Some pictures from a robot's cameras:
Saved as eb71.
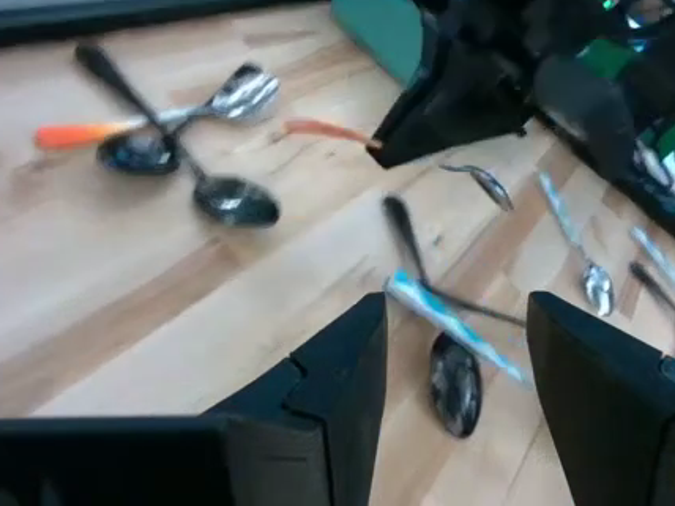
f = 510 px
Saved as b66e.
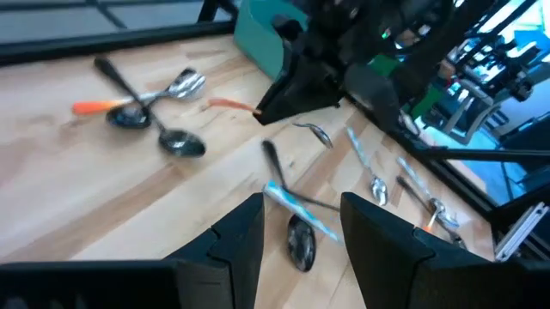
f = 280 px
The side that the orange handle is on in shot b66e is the left.
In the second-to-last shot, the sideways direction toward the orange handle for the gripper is left.
